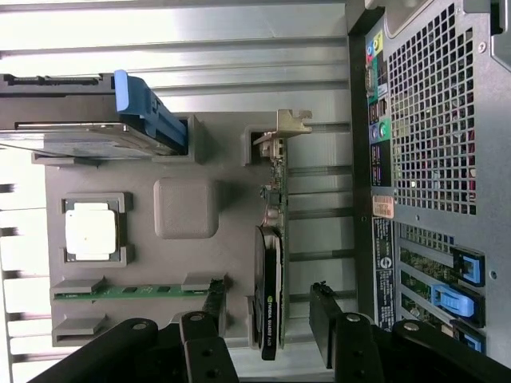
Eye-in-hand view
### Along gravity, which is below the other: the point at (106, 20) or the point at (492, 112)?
point at (106, 20)

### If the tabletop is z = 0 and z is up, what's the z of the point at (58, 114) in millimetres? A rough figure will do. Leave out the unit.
158

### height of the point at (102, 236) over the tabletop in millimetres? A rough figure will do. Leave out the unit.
24

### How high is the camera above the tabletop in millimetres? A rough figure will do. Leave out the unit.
294

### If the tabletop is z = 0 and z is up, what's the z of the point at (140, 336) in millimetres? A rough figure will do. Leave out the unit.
204

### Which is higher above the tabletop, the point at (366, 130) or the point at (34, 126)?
point at (34, 126)

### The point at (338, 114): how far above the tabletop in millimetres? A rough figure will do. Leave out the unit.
0

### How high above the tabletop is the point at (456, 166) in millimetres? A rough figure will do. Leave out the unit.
128

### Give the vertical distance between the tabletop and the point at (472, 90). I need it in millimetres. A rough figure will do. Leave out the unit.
143

